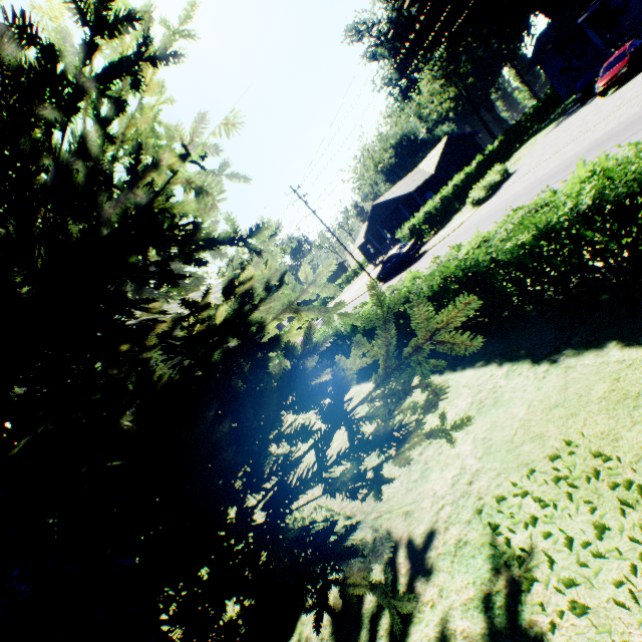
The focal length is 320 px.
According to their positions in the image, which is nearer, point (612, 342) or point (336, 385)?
point (336, 385)

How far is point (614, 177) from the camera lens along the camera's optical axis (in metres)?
3.95

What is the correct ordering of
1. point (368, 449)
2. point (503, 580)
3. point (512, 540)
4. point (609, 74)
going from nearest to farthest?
point (368, 449), point (503, 580), point (512, 540), point (609, 74)

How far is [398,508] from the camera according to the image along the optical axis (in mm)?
4148

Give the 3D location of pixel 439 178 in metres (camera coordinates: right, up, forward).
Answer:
(13.91, 16.73, 37.56)

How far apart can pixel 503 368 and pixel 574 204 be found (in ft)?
8.87

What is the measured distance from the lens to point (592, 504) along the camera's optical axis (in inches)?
115

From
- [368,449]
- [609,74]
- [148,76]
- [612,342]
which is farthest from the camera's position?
[609,74]

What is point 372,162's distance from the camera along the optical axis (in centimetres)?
6706

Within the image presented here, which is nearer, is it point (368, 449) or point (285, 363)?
point (368, 449)

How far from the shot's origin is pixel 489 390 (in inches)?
210

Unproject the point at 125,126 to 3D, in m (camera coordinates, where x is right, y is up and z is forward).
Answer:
(-2.25, 2.24, 3.70)

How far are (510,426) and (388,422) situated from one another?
117 inches

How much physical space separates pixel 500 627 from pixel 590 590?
0.79 m

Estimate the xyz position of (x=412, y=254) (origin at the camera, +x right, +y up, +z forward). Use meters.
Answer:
(6.82, 4.96, 23.86)

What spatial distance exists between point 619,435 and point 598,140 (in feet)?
50.3

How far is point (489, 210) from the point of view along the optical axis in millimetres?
18547

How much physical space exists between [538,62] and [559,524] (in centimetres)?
4012

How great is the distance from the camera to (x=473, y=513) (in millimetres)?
3738

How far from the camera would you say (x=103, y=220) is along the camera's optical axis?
3039 millimetres

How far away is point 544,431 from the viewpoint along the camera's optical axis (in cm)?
393

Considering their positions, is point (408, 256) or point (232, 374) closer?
point (232, 374)

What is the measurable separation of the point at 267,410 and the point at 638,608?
2951mm
